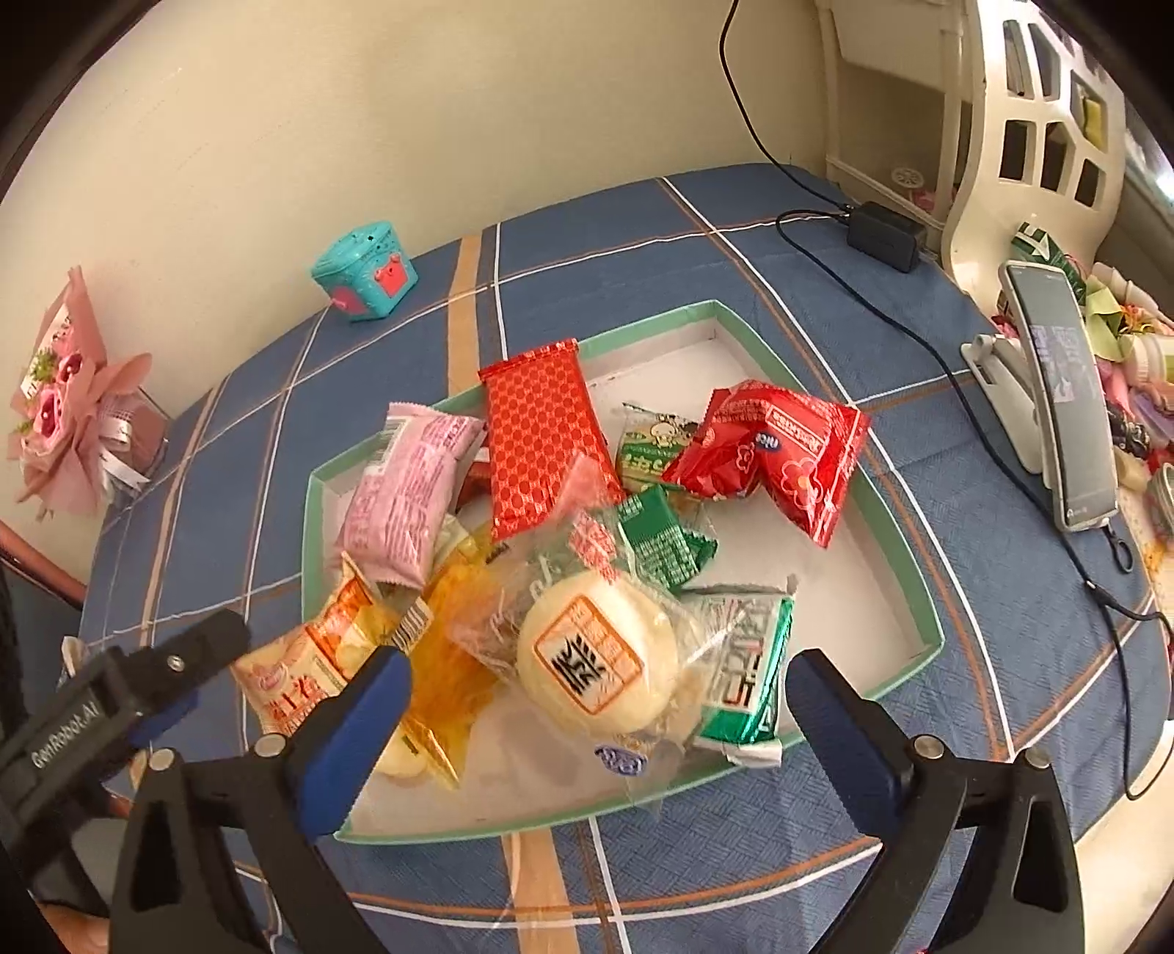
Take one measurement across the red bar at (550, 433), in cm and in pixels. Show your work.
True size: about 5.5 cm
Endpoints: (489, 453), (597, 419)
Apparent size = sqrt((597 - 489)^2 + (453 - 419)^2) = 113 px
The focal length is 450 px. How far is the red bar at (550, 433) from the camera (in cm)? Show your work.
Distance = focal length * true size / apparent size = 450 * 5.5 / 113 = 21.9 cm
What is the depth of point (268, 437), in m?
0.346
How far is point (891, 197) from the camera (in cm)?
33.0
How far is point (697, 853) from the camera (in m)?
0.146
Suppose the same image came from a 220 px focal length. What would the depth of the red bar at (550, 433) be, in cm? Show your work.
Distance = focal length * true size / apparent size = 220 * 5.5 / 113 = 10.7 cm
